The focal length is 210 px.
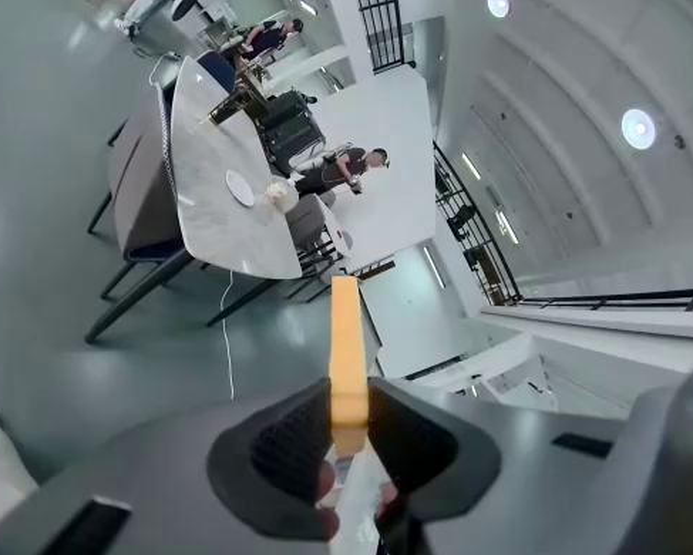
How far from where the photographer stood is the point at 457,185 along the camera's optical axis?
4.911m

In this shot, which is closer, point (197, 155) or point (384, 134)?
point (197, 155)

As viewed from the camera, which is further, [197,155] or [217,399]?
[217,399]

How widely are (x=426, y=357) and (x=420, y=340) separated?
1.586 feet

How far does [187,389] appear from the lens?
85.4 cm

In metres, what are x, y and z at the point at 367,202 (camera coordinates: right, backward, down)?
(0.355, -3.435, -1.240)

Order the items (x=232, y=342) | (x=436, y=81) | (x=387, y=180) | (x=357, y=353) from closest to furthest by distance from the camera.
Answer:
(x=357, y=353), (x=232, y=342), (x=387, y=180), (x=436, y=81)

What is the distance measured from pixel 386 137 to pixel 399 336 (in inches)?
175.76

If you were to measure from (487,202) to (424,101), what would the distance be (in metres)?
4.152

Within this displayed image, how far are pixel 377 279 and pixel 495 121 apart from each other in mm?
5524

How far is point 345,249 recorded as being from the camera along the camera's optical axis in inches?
97.77

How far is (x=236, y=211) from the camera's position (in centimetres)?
65.6

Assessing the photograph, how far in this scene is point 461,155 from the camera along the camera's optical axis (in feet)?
20.538

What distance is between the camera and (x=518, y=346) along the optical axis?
192.4cm

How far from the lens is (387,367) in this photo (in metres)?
5.291

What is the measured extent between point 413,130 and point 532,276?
17.964ft

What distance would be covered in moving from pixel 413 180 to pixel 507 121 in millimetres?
3951

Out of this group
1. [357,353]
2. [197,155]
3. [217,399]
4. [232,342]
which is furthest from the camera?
[232,342]

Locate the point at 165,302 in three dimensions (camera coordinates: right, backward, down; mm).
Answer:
(-952, -936, 136)

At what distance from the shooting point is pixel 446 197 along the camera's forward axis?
464.5 centimetres

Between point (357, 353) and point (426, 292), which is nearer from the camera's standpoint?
point (357, 353)

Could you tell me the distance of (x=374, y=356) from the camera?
5095 millimetres

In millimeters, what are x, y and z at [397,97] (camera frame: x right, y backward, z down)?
(1021, -3443, -3561)
